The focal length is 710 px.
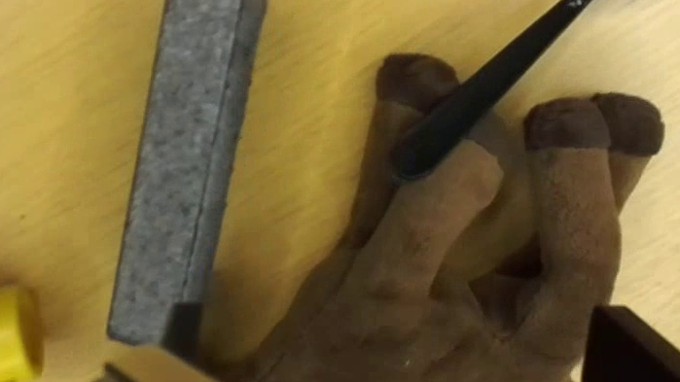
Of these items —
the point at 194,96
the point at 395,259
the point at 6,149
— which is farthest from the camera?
the point at 6,149

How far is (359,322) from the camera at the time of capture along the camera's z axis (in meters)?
0.249

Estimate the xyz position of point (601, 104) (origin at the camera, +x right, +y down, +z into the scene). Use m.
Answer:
(0.095, -0.031, 0.275)

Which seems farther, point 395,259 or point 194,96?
point 395,259

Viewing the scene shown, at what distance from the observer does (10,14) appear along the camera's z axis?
263 millimetres

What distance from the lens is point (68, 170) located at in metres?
0.277

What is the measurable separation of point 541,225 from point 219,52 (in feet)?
0.433

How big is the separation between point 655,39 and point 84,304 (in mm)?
251

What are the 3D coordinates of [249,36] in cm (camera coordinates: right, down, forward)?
(-3.0, -5.0, 23.2)

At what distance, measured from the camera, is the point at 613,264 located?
0.834ft

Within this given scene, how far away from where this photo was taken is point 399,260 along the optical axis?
0.245m

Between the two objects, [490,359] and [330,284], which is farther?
[330,284]

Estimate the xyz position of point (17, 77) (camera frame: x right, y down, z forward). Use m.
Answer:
(-0.125, -0.044, 0.268)

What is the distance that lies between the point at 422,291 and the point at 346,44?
100mm

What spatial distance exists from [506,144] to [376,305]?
0.299 ft

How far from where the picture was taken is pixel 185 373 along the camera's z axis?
0.116m

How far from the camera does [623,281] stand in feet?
1.025

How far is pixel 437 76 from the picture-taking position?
0.262 m

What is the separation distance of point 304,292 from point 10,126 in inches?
5.29

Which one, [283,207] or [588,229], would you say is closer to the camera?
[588,229]

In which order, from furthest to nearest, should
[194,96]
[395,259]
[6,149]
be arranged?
[6,149]
[395,259]
[194,96]

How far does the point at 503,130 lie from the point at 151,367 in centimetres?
18.7

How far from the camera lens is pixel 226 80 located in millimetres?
226
